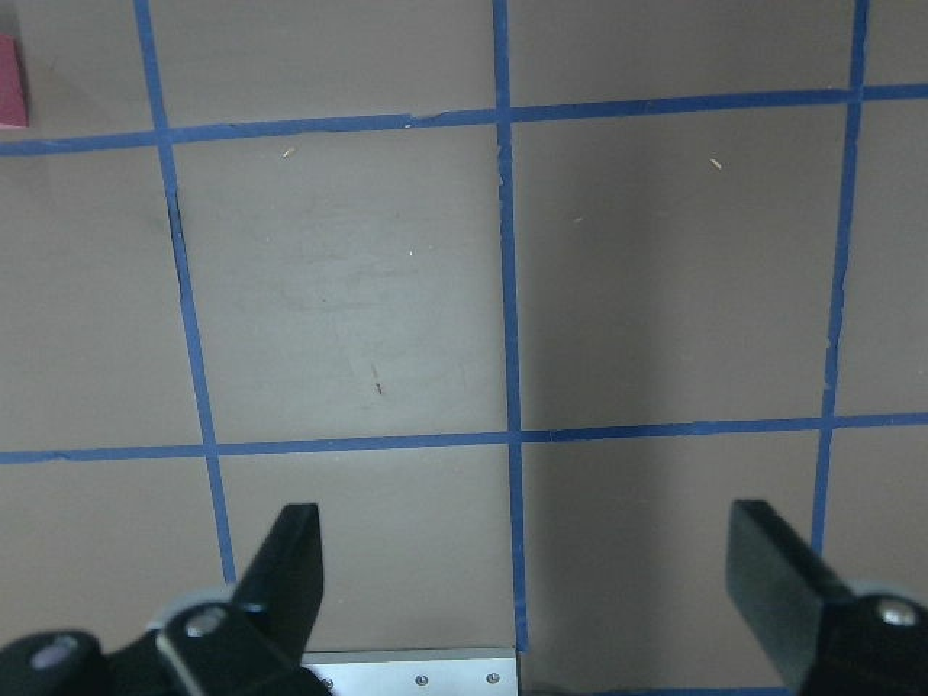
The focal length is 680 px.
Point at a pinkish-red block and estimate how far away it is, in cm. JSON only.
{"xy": [10, 86], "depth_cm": 45.8}
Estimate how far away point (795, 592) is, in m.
0.112
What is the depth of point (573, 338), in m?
0.508
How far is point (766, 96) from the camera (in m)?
0.461
